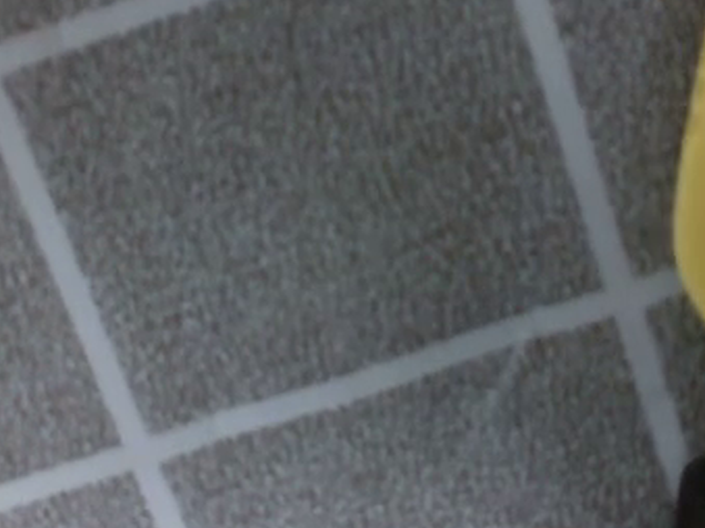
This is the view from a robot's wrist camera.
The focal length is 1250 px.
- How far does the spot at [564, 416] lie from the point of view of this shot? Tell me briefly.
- The depth is 122 millimetres.
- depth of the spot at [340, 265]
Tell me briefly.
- About 119 millimetres from the camera.
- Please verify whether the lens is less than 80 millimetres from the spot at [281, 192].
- nope
